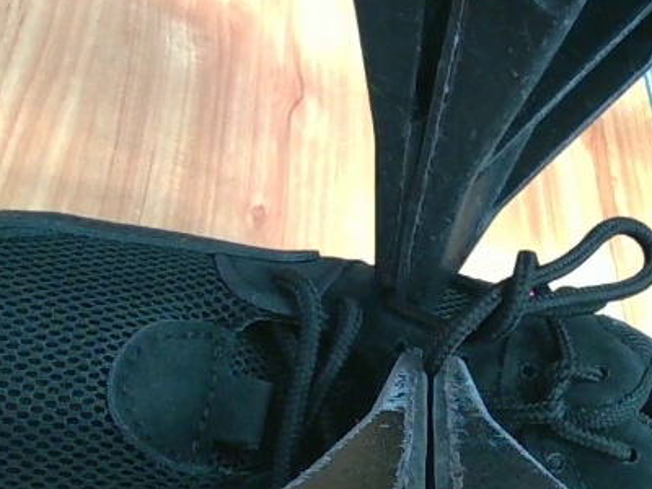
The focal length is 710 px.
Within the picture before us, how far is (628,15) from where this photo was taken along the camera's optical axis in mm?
126

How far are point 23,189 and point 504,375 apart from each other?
0.457 feet

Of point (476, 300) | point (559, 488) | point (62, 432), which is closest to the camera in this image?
point (559, 488)

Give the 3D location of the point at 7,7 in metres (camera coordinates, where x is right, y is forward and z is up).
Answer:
(-0.092, 0.227, 0.069)

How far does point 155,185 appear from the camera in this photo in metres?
0.227

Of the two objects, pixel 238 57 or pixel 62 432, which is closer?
pixel 62 432

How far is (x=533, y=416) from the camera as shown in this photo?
136 mm

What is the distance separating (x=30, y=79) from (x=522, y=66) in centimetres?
16.3

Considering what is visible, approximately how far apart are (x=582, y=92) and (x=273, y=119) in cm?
13.7

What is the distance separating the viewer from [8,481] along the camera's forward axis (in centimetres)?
11.5

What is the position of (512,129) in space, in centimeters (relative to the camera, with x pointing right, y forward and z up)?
(3.5, 13.0, 2.2)

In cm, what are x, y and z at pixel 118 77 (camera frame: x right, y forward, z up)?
(-6.4, 23.7, 5.2)

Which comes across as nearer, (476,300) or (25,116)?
(476,300)

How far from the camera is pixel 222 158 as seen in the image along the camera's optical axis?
0.243 metres

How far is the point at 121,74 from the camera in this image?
238 millimetres

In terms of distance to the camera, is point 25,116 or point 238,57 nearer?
point 25,116

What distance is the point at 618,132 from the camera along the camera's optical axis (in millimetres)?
397

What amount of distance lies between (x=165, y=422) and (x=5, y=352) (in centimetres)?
2.7

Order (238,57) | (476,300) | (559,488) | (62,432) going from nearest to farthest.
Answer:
(559,488) < (62,432) < (476,300) < (238,57)

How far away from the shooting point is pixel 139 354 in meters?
0.126

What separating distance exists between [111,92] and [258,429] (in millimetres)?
143

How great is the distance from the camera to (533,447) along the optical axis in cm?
13.5

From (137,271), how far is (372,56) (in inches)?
2.28
